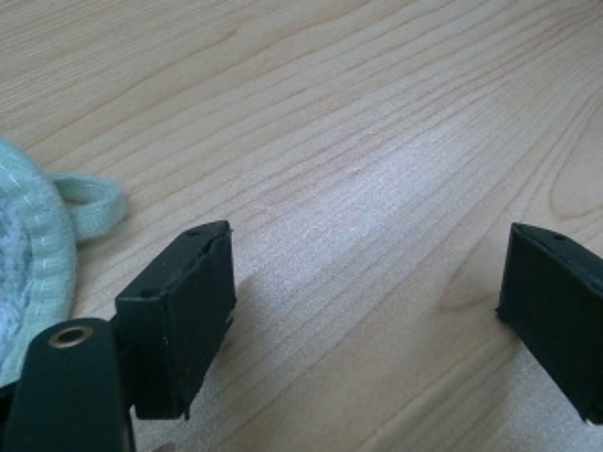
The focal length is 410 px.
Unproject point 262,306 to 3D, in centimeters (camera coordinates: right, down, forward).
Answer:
(-1.0, 2.0, 10.5)

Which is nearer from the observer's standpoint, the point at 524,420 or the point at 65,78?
the point at 524,420

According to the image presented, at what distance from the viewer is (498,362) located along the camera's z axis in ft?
0.308

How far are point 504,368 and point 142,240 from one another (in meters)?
0.099

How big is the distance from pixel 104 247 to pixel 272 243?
0.152 ft

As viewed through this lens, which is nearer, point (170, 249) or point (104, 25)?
point (170, 249)

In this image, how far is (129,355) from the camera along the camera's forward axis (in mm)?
65

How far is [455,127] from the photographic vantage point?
0.131 m

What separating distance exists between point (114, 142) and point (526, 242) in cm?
12.3

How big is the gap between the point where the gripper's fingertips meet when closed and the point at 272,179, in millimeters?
35

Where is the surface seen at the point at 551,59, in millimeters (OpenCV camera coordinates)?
(92, -62, 144)

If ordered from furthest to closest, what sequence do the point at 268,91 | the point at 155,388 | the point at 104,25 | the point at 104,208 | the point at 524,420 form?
the point at 104,25 > the point at 268,91 > the point at 104,208 > the point at 524,420 > the point at 155,388

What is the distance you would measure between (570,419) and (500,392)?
1.6 centimetres

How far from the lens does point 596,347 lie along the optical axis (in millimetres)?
61

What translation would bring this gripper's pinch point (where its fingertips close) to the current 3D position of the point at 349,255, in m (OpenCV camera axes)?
(-0.004, 0.000, -0.002)

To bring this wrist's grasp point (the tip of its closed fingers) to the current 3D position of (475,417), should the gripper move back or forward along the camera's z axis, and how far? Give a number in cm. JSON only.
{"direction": "back", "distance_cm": 2.4}

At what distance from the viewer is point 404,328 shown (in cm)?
9.9

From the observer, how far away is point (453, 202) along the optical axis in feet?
0.382

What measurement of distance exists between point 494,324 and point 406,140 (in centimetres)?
6.2

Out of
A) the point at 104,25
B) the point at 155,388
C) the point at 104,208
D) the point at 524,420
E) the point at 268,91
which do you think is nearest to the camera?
the point at 155,388

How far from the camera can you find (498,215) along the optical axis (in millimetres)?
113

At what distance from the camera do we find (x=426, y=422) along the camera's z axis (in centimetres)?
8.9

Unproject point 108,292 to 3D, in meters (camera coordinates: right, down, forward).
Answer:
(-0.050, 0.017, 0.109)

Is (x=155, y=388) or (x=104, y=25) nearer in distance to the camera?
(x=155, y=388)

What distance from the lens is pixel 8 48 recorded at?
6.38 inches

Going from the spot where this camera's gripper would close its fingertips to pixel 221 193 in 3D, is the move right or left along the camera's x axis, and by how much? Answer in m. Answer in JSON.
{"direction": "left", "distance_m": 0.041}

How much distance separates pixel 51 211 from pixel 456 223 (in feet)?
0.346
